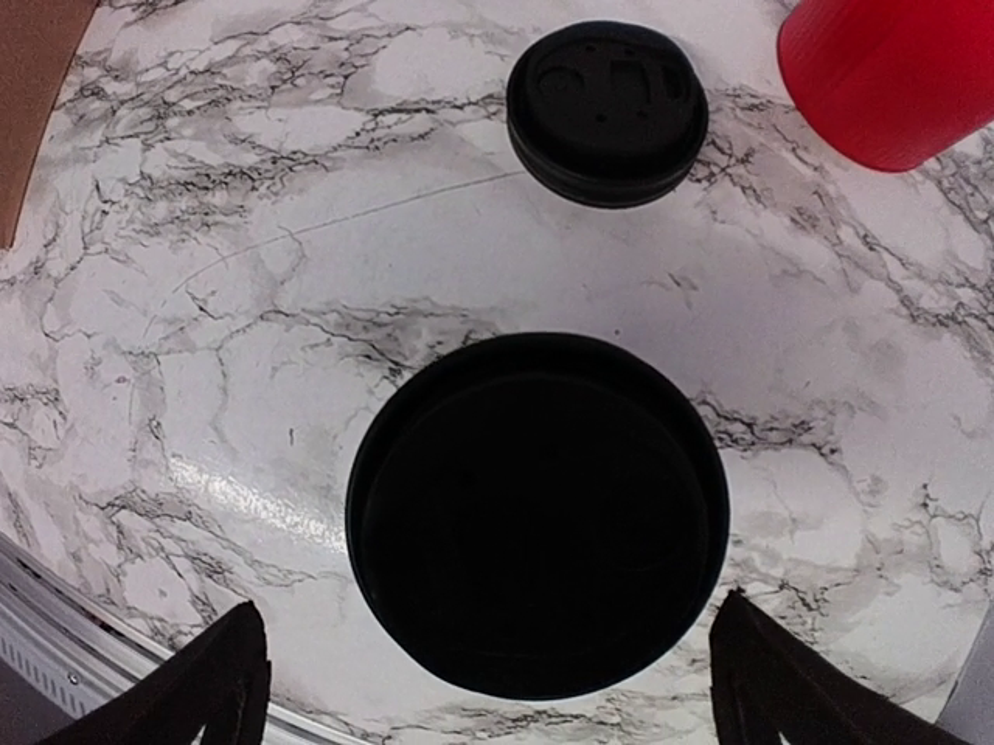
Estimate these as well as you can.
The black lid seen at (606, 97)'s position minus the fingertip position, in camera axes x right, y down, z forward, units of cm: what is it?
(4.8, -16.1, 10.0)
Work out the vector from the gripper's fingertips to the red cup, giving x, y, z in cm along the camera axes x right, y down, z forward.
(15.9, -16.6, 5.5)
